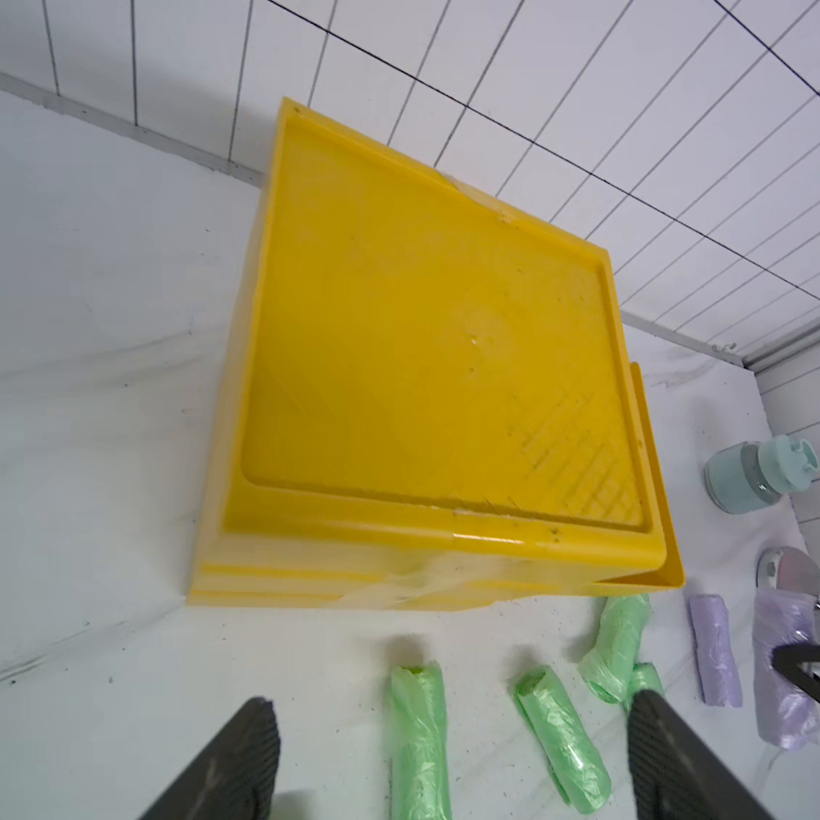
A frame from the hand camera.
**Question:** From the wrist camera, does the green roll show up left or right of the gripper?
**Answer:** left

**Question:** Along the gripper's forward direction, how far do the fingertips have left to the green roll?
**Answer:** 5.5 in

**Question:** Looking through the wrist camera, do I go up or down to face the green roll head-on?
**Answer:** down

